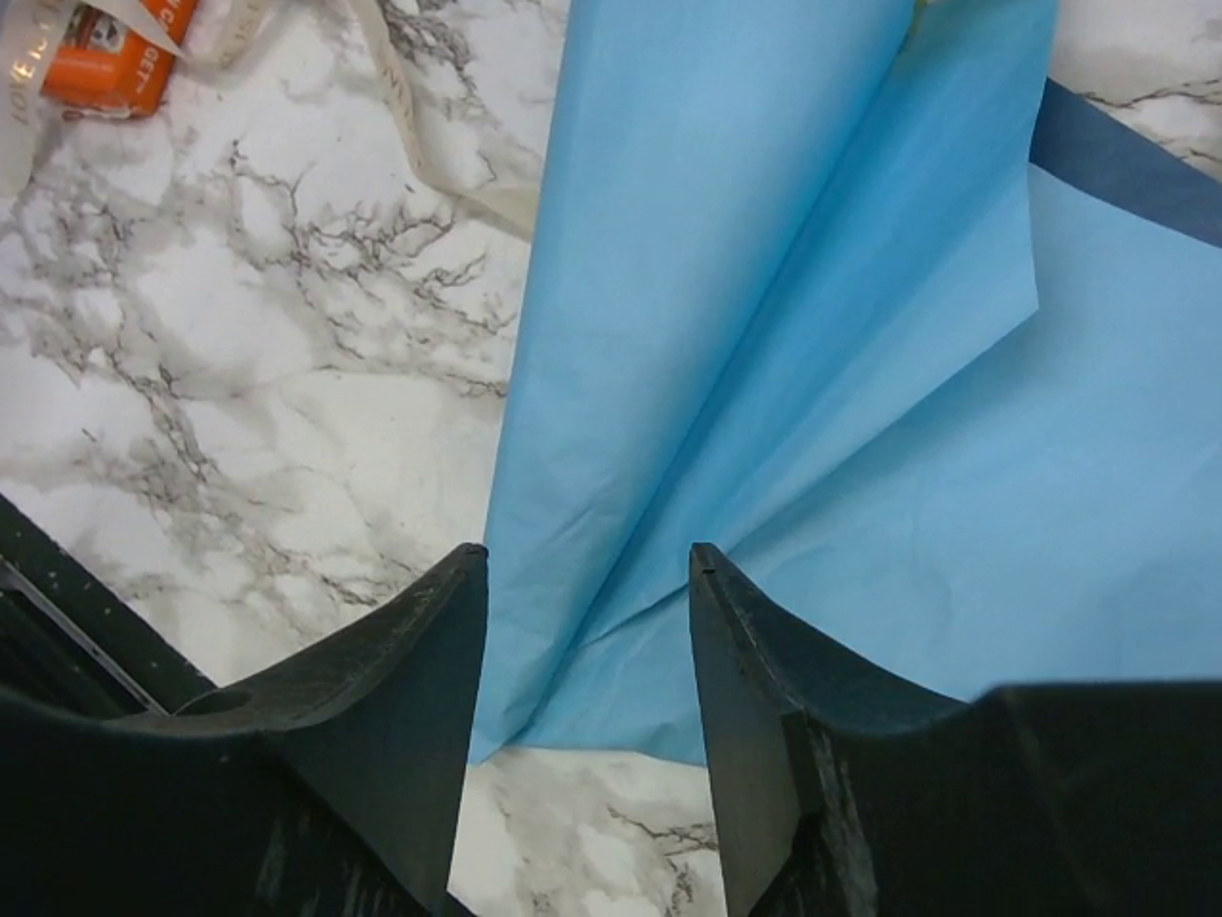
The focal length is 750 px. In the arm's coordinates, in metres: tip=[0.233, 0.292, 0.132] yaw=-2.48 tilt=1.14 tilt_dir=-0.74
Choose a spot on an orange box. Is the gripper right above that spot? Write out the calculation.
Orange box: at (107, 71)
Where the gripper would land: (716, 594)
Gap right in the picture: about -0.301 m
Gap up in the picture: about 0.273 m
Picture right, in the arm's axes = (cos(yaw), sin(yaw)) = (cos(-2.48), sin(-2.48)) = (-0.789, -0.614)
Picture up, in the arm's axes = (-sin(yaw), cos(yaw)) = (0.614, -0.789)
Move = gap right * picture right + gap up * picture up = -0.301 * (-0.789, -0.614) + 0.273 * (0.614, -0.789) = (0.405, -0.031) m
Target = tip + move = (0.233, 0.292) + (0.405, -0.031) = (0.638, 0.261) m
Length of the move = sqrt(0.405^2 + (-0.031)^2) = 0.406 m
Lined up (within 0.02 m)? 0.406 >= 0.02, so no
